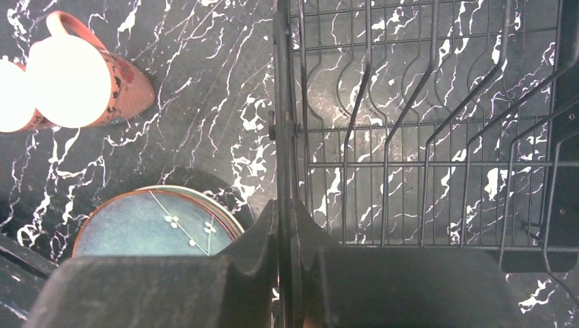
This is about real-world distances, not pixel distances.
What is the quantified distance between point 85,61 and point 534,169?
493mm

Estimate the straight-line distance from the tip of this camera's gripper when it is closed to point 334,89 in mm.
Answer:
237

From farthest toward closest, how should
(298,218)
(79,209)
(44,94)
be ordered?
(79,209), (44,94), (298,218)

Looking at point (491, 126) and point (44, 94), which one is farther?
point (491, 126)

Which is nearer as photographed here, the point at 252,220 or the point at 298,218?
the point at 298,218

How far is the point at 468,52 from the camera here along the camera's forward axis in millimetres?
333

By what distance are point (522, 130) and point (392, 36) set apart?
18.8cm

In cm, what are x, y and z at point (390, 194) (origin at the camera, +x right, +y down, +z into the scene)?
(12.4, 3.4, 36.6)

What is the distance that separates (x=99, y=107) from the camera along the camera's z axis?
27.0 centimetres

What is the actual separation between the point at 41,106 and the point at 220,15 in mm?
207

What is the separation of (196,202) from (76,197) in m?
0.200

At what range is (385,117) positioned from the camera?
34.9 centimetres

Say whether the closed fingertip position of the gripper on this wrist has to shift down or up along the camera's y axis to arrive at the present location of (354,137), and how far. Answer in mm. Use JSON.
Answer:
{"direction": "up", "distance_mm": 54}

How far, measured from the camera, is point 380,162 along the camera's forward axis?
35.7 cm

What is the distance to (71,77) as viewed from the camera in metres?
0.270

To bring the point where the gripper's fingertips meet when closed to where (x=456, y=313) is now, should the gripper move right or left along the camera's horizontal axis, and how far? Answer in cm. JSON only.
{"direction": "right", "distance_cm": 2.5}

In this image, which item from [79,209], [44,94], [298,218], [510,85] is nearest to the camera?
[298,218]

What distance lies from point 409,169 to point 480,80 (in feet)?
0.420

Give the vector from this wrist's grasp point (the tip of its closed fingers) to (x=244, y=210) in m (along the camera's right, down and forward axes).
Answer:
(-0.052, 0.038, 0.233)

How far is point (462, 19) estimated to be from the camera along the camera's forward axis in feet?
1.078

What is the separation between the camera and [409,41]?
33.5 cm

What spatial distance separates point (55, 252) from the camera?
1.357 feet

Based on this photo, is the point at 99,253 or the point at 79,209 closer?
the point at 99,253

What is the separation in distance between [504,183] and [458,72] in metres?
0.144

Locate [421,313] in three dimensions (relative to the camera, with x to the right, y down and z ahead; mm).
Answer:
(13, 15, 30)

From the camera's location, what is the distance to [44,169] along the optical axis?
0.395 m

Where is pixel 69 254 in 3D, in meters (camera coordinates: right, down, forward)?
(-0.311, 0.123, 0.413)
